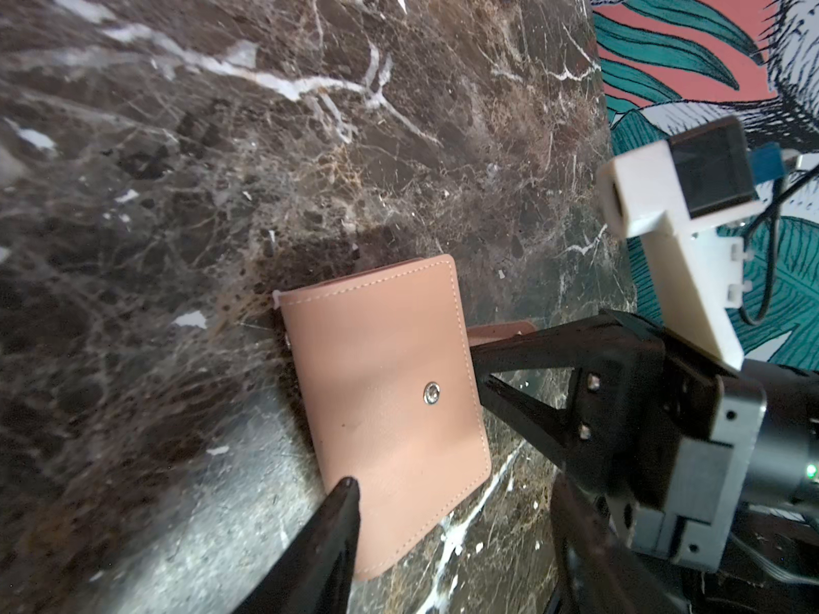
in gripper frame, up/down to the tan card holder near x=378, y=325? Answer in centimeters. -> Up 2.1 cm.
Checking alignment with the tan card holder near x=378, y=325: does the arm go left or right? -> Left.
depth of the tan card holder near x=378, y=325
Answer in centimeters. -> 12.9 cm.
